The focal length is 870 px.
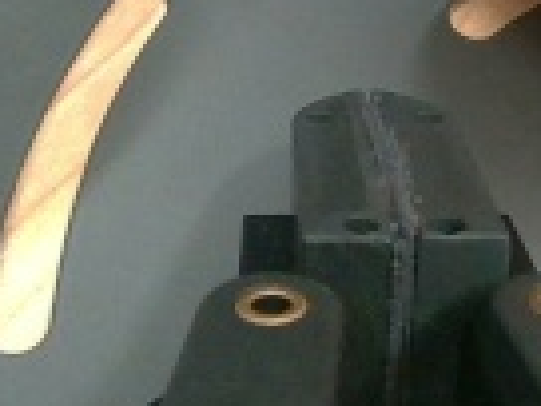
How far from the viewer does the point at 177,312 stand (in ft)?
0.35

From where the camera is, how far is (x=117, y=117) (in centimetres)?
11.7

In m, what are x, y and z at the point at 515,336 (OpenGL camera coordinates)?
(0.018, -0.010, -0.066)

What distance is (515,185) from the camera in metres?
0.12

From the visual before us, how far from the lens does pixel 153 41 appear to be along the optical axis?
123 mm

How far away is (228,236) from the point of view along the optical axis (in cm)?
11.0

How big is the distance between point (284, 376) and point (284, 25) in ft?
0.25

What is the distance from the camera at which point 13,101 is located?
11.7cm

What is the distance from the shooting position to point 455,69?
12.4 cm

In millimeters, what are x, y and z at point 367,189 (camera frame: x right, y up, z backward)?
(9, 1, -79)

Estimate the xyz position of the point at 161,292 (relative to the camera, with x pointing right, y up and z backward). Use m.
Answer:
(-0.013, -0.011, -0.107)

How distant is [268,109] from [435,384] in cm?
5.3

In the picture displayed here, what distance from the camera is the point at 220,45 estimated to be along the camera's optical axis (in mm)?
123

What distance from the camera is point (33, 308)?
0.10 metres

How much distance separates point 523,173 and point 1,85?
0.07 m
